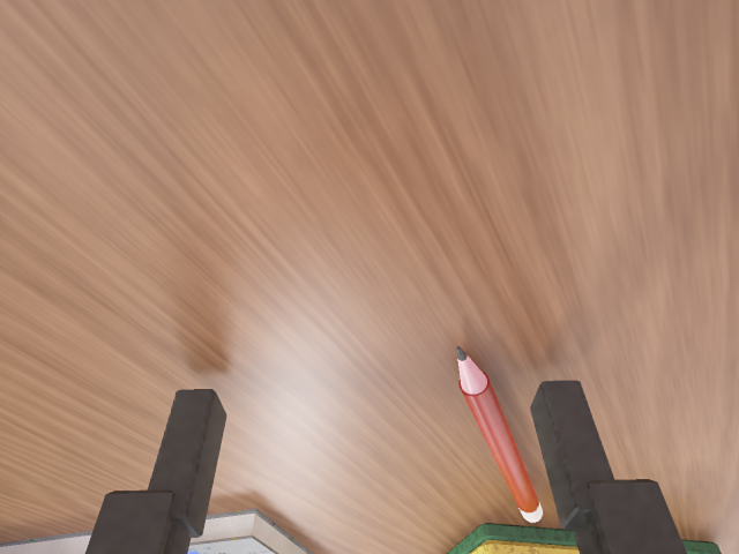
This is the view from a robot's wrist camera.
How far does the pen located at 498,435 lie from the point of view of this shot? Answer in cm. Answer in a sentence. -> I'd estimate 12.9 cm.
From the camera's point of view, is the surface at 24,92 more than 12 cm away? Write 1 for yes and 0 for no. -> 0
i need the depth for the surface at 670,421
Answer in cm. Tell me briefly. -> Roughly 14.0 cm from the viewpoint.
